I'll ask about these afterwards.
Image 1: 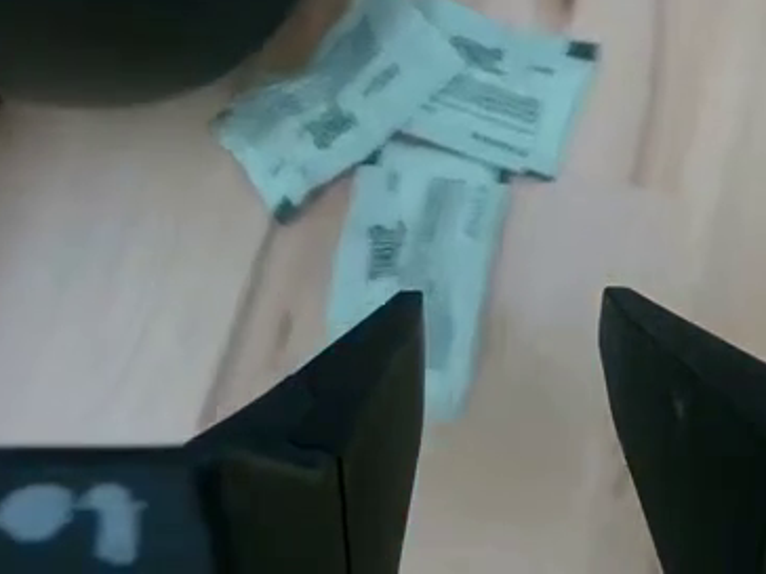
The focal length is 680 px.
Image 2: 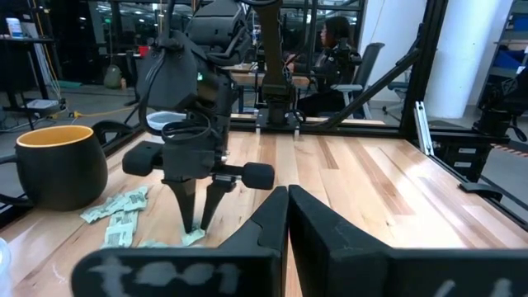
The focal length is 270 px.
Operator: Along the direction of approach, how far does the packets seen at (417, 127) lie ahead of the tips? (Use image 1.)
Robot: Looks like 5.4 cm.
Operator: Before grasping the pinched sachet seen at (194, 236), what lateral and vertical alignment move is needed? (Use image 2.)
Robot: Shift it 10.5 cm to the left and 16.9 cm down.
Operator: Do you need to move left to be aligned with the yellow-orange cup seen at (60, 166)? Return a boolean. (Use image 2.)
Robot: true
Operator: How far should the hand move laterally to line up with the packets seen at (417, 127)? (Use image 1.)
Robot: It comes to 1.9 cm to the left.
